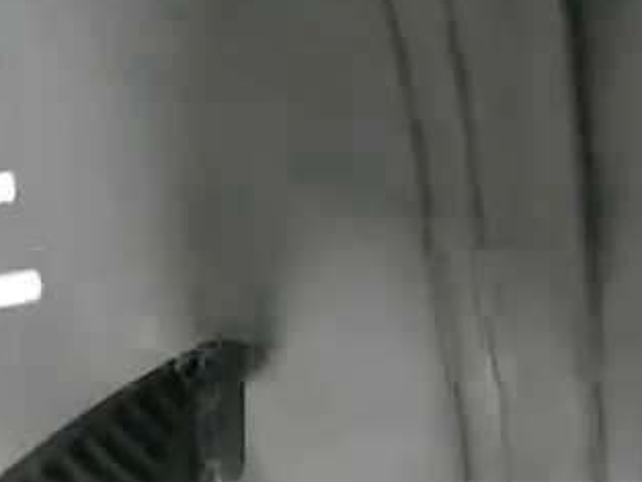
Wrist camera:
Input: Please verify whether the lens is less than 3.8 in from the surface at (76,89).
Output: Nope
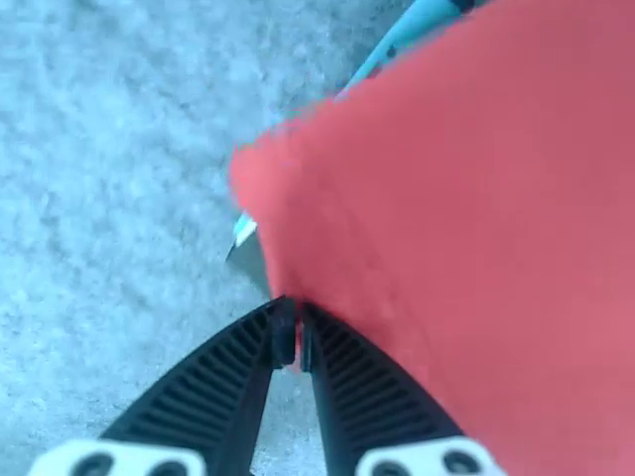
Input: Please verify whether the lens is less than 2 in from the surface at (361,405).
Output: Nope
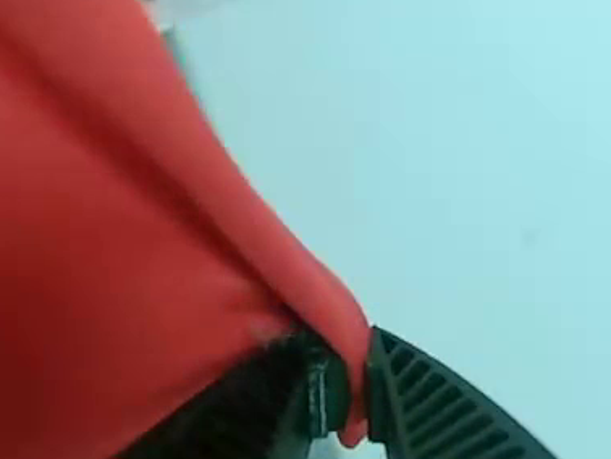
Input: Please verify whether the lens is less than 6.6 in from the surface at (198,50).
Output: Nope
